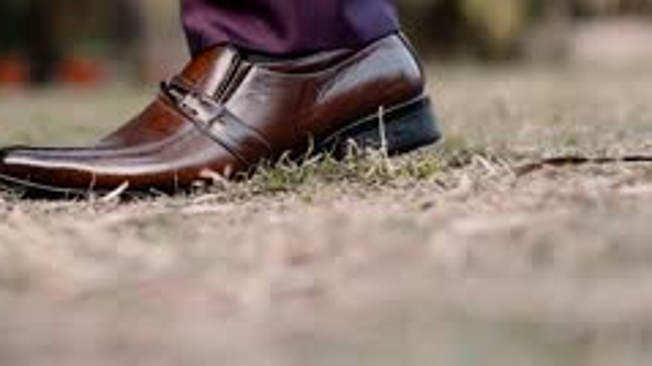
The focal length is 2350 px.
> Find the real distance, not the image one, between pixel [257, 20] and the small twig on ground located at [593, 162].
A) 0.12 m
B) 0.23 m
B)
> How far away does the small twig on ground located at [593, 162] sit from the point where this was shot?
A) 0.69 m
B) 1.49 m
B)
> How far does pixel [315, 154] lie from the point of view of this shot?
A) 0.75 m
B) 1.54 m
C) 0.18 m
D) 0.36 m
B)
> At what distance from the camera does the shoe sole located at [336, 146] appear?
A) 2.34 m
B) 1.54 m
C) 1.02 m
D) 0.67 m
B)
